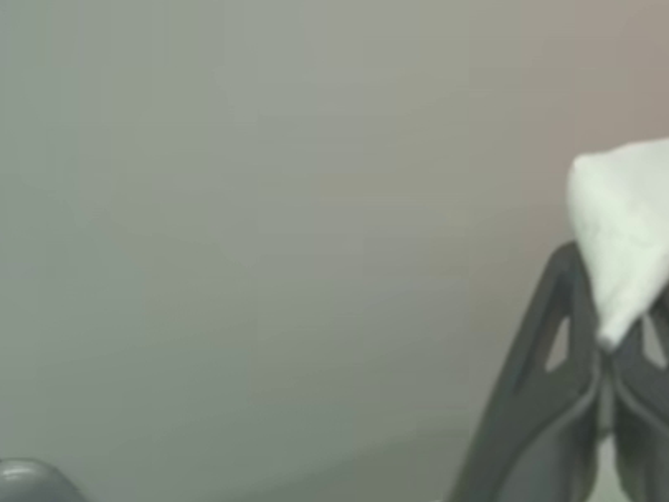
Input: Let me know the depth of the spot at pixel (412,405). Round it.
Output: 50 cm
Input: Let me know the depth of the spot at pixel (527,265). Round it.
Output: 43 cm
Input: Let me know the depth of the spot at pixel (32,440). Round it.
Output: 52 cm
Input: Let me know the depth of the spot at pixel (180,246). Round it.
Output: 43 cm
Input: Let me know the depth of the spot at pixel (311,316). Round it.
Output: 46 cm
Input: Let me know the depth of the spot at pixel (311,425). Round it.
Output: 51 cm
